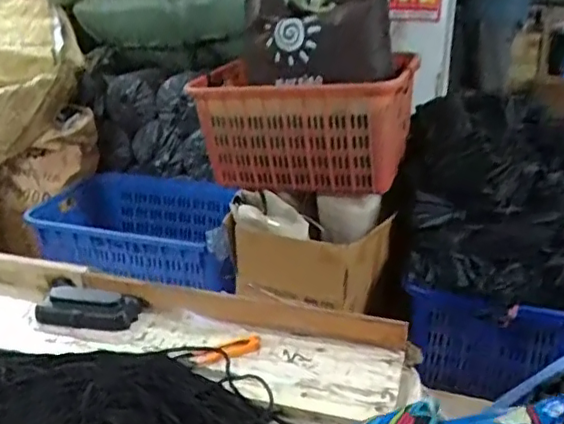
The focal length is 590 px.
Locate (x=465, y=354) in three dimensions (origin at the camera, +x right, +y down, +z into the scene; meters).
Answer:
(0.468, 0.363, 1.515)

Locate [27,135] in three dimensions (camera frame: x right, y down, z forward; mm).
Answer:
(-789, -237, 1842)

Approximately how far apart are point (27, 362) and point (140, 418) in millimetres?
157

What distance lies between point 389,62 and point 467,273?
21.76 inches

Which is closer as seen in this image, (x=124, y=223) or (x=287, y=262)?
(x=287, y=262)

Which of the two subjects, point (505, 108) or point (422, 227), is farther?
point (505, 108)

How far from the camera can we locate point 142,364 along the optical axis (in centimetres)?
55.7

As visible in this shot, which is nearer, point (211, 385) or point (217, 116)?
point (211, 385)

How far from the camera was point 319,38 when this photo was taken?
1.45 metres

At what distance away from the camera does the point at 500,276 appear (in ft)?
4.69

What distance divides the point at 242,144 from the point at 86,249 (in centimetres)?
55.6

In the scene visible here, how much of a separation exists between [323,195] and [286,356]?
0.99 meters

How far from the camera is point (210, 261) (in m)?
1.58

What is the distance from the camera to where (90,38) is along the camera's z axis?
204.1 cm

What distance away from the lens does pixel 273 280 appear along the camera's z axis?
4.874 ft

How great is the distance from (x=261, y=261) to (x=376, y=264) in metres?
0.28

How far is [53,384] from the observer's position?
1.727 ft

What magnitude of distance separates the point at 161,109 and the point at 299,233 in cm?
75.2

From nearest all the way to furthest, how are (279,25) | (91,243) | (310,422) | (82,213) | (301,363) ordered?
(310,422)
(301,363)
(279,25)
(91,243)
(82,213)

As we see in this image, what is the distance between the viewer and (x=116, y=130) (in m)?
2.05

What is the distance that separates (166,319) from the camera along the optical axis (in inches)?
25.31

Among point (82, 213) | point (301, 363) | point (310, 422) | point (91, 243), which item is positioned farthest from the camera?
point (82, 213)

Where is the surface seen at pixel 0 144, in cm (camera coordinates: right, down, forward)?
(-86.3, -20.7, 182.1)
